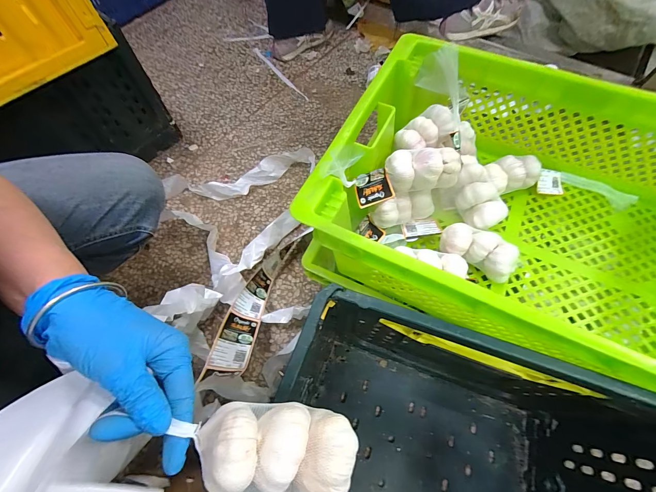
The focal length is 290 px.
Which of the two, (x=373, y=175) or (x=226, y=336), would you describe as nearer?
(x=373, y=175)

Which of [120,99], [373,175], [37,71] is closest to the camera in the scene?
[373,175]

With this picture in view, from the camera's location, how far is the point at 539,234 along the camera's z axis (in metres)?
0.508

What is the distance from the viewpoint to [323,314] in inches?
12.95

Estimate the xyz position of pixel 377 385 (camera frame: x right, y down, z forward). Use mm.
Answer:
(89, 254, 530)

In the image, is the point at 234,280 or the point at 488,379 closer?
the point at 488,379

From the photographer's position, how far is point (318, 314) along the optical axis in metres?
0.305

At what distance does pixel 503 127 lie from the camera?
1.748ft

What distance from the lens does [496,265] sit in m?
0.430

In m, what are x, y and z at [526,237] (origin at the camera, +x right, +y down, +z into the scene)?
(0.341, -0.014, 0.503)

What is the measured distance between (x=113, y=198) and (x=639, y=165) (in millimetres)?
831

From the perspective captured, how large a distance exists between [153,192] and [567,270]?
0.688m

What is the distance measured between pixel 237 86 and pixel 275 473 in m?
1.070

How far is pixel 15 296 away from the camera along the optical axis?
0.231 m

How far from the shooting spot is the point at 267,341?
0.569 metres

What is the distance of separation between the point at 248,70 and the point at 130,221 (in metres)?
0.804

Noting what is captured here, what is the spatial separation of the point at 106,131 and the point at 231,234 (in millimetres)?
380

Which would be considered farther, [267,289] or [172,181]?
[172,181]

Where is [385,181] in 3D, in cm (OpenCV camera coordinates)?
(9.0, -10.1, 45.3)

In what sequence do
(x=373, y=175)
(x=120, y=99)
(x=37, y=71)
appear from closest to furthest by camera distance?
1. (x=373, y=175)
2. (x=37, y=71)
3. (x=120, y=99)

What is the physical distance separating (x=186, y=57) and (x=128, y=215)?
93.0 cm

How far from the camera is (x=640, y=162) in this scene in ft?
1.569

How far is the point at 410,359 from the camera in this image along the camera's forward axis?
0.517m
